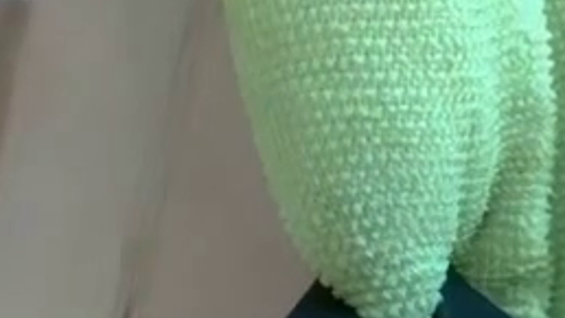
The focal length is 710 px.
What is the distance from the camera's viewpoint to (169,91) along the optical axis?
11.8 cm

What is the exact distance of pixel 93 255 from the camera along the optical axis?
0.123 m

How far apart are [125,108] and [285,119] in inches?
1.40

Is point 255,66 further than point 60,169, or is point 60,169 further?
point 60,169

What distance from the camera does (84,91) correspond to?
0.410ft

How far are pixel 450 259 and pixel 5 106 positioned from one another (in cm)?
8.5

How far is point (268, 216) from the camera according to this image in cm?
11.0

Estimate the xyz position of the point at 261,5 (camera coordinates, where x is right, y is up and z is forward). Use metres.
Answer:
(-0.003, 0.021, 0.101)

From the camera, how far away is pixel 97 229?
123 mm

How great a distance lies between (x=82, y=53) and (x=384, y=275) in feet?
0.222

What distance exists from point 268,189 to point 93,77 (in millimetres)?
38

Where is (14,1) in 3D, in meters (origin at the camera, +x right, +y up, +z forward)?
(-0.048, 0.028, 0.132)

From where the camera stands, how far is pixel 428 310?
3.41 inches

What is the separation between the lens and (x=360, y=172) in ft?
0.304

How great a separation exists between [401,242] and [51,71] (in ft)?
0.236

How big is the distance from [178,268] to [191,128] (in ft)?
0.075

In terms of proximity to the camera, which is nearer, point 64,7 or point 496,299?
point 496,299

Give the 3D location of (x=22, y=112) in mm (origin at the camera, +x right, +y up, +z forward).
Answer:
(-47, 8, 130)

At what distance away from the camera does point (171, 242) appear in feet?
0.384

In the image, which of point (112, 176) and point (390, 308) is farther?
point (112, 176)

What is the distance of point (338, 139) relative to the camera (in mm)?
94
